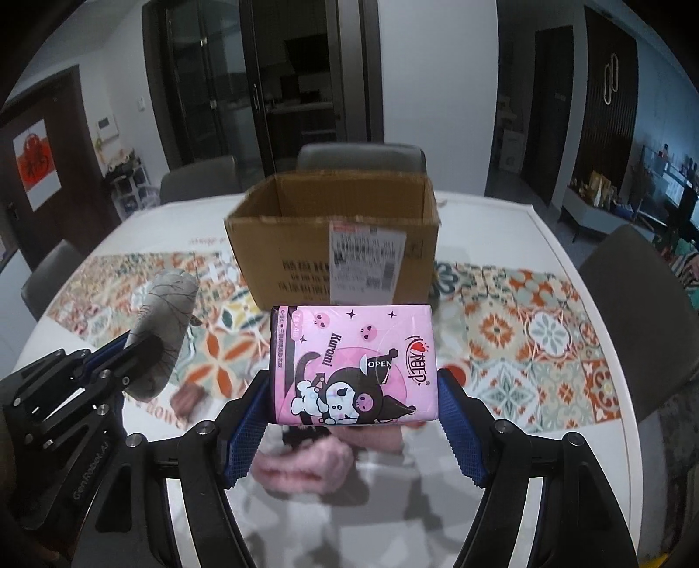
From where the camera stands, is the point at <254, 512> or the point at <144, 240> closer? the point at <254, 512>
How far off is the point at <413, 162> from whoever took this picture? around 618 mm
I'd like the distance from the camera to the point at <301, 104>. around 2766 mm
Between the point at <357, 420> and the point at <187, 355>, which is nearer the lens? the point at <357, 420>
